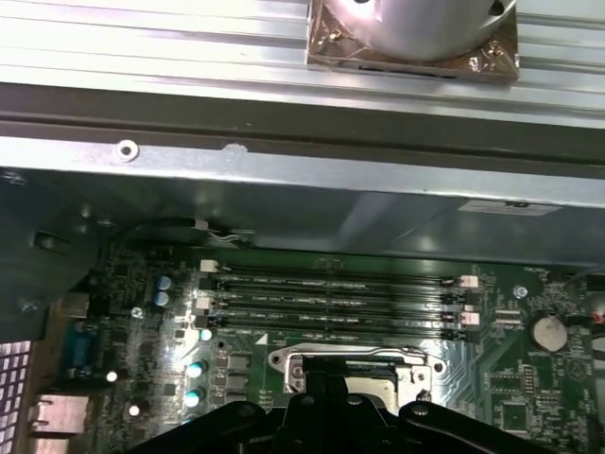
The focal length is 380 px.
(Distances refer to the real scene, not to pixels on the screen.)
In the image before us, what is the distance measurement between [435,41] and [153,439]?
281mm

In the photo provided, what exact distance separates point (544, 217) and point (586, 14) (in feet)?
0.905

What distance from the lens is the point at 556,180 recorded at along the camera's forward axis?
0.276 ft

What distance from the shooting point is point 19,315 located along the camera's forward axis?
169 millimetres

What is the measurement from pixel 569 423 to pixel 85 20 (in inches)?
16.33

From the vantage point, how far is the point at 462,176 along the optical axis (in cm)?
8.3

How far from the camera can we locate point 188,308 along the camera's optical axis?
0.728ft

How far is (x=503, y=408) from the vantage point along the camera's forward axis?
0.218m

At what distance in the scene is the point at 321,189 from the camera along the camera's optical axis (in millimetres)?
84

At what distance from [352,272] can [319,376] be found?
0.325ft

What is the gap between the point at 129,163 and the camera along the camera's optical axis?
81 mm

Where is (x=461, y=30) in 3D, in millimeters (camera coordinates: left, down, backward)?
(-111, -139, -255)

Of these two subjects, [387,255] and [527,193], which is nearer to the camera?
[527,193]

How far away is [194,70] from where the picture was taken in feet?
0.859

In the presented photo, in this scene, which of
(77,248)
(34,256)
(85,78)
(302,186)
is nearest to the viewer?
(302,186)

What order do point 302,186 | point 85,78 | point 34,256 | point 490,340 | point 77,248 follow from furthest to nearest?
point 85,78 > point 490,340 > point 77,248 > point 34,256 > point 302,186

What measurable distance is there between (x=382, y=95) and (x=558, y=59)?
0.149 m

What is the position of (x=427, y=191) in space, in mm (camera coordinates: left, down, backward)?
(-28, -9, -82)

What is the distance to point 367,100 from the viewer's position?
0.274m

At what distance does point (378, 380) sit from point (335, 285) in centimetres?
5.9

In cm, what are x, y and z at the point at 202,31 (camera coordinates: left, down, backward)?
(7.2, -14.7, -27.2)

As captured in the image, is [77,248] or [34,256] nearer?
[34,256]

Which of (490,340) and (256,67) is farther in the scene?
(256,67)
